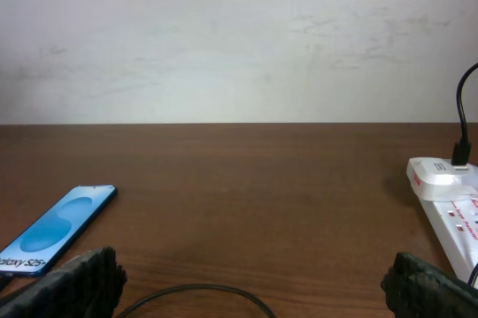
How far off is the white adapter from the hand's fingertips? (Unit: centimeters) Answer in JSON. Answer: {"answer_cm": 29.9}
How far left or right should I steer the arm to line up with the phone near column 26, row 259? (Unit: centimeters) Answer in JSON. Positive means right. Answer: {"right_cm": -25.7}
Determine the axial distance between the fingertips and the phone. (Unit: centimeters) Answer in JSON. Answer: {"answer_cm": 16.9}
